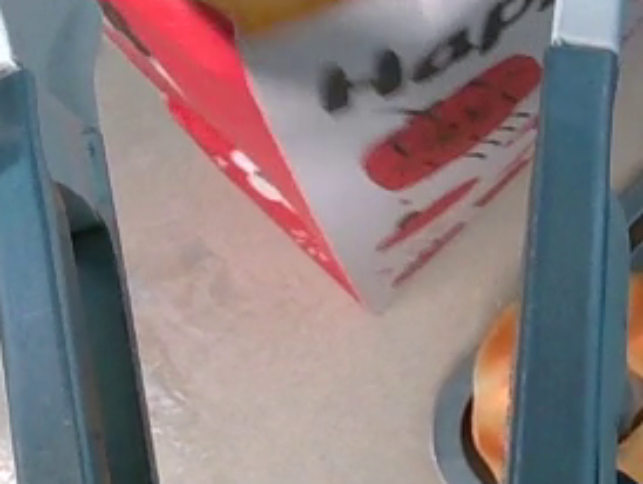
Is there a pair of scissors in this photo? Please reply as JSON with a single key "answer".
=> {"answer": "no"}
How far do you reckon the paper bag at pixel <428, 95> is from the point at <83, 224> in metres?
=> They're about 0.090 metres apart.
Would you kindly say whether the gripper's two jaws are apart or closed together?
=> The gripper's two jaws are apart, with a wide gap between them.
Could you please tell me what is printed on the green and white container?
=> The container is actually red and white, and the part of its lettering that can be seen reads "Hap".
